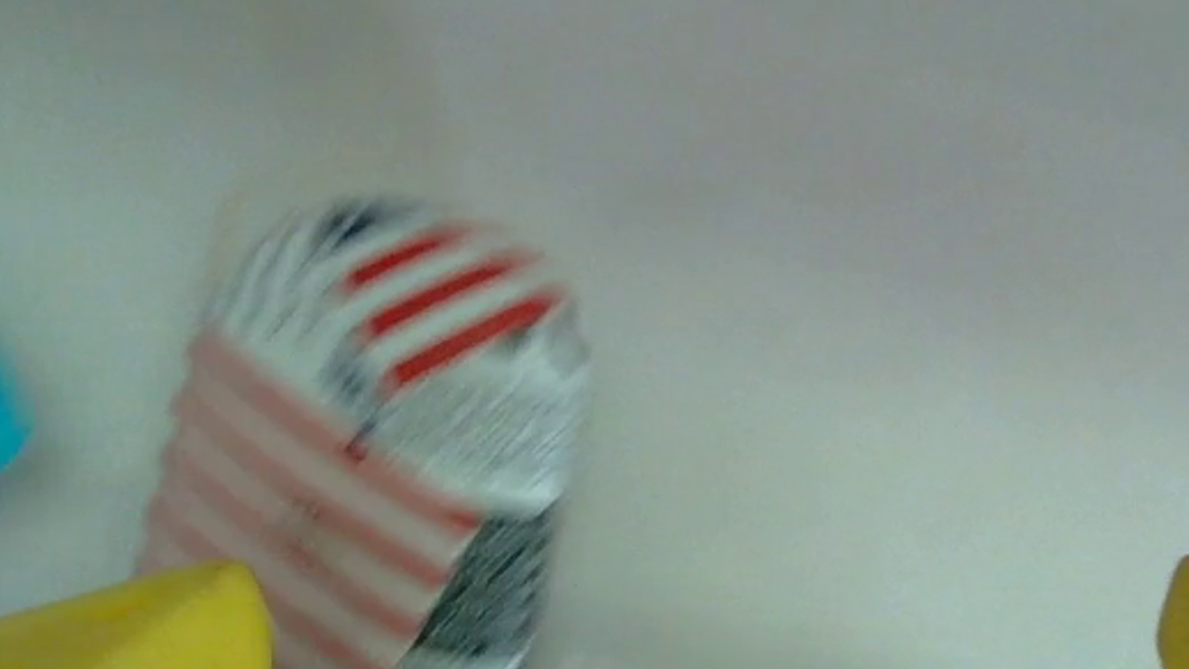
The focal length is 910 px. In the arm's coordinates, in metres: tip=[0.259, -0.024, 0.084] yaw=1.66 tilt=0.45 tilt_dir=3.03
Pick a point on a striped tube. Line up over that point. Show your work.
Striped tube: at (389, 502)
Where the gripper would land: (673, 458)
Gap right in the picture ≈ -0.042 m
Gap up in the picture ≈ 0.002 m
Picture right, in the arm's axes = (cos(yaw), sin(yaw)) = (cos(1.66), sin(1.66)) = (-0.089, 0.996)
Picture up, in the arm's axes = (-sin(yaw), cos(yaw)) = (-0.996, -0.089)
Move = gap right · picture right + gap up · picture up = -0.042 · (-0.089, 0.996) + 0.002 · (-0.996, -0.089) = (0.002, -0.042) m
Goal = tip + move = (0.259, -0.024) + (0.002, -0.042) = (0.261, -0.066) m
Distance to move = √(0.002² + (-0.042)²) = 0.042 m
Lined up already (within 0.02 m)? 0.042 ≥ 0.02, so no
